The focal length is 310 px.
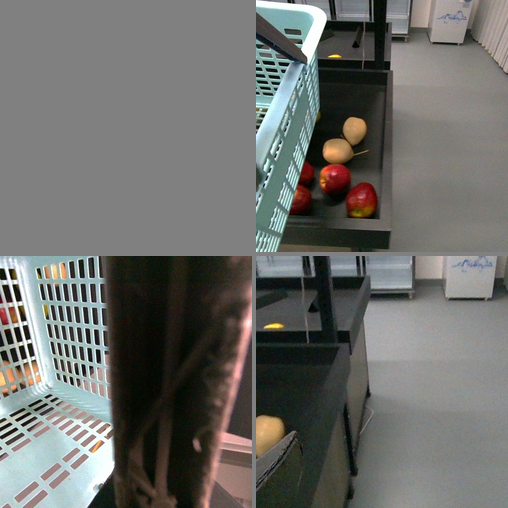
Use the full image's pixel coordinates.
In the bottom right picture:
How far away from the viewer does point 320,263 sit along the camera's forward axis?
2.697ft

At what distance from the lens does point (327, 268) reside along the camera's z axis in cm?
83.0

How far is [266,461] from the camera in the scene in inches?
3.34

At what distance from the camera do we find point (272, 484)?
8.7 centimetres

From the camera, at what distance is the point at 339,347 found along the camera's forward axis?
85.2 centimetres

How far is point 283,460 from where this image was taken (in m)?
0.090
